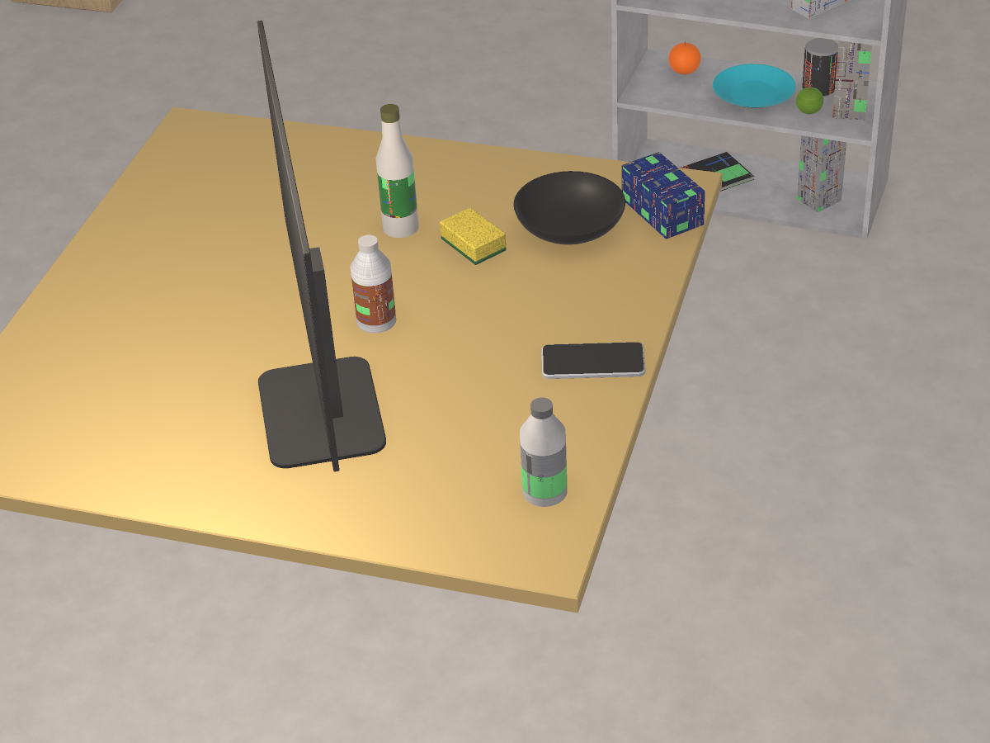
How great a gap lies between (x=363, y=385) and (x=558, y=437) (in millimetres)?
397

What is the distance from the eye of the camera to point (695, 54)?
4204mm

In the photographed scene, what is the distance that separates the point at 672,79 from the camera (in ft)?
13.880

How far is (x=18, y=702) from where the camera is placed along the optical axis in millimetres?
3256

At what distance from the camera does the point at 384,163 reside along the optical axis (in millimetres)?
3035

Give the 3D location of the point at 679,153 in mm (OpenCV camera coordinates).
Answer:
(434, -512, 4436)

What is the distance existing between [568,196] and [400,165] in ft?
1.010

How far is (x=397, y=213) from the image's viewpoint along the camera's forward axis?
3.091 meters

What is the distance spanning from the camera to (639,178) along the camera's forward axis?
3.101 metres

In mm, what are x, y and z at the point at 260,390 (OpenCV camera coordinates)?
(-352, 29, 2824)

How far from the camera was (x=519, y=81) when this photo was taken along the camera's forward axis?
4.739 meters

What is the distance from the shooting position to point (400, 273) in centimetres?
304.7

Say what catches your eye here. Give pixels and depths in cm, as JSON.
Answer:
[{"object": "bowl", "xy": [569, 206], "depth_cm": 315.9}, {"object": "phone", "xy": [593, 360], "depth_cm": 284.5}]

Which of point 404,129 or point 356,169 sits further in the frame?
point 404,129

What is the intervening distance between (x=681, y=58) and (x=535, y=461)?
1861 millimetres

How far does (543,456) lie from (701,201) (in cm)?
70.5

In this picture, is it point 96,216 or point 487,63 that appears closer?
point 96,216

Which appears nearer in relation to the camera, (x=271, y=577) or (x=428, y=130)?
(x=271, y=577)
